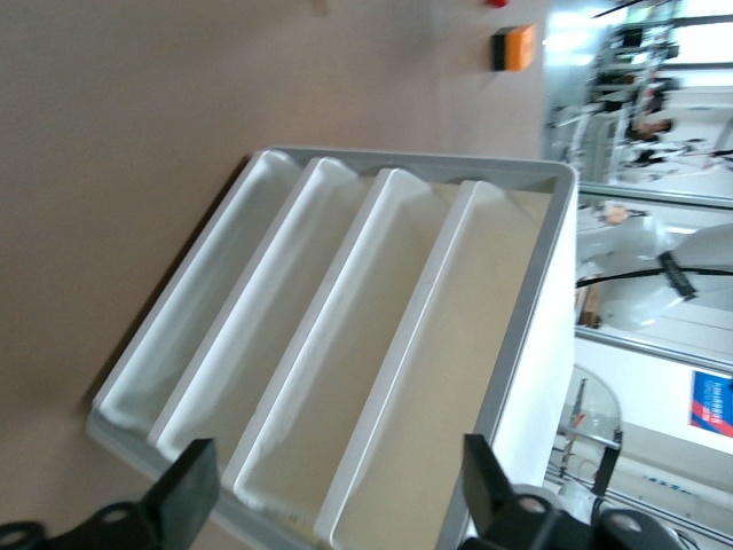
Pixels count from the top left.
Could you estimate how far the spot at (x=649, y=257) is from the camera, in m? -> 0.753
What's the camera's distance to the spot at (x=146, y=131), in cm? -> 32.8
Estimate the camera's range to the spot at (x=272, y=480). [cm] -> 27.1
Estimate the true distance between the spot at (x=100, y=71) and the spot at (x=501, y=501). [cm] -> 34.2
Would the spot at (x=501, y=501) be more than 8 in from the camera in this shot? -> No.
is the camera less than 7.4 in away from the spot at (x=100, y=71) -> No.
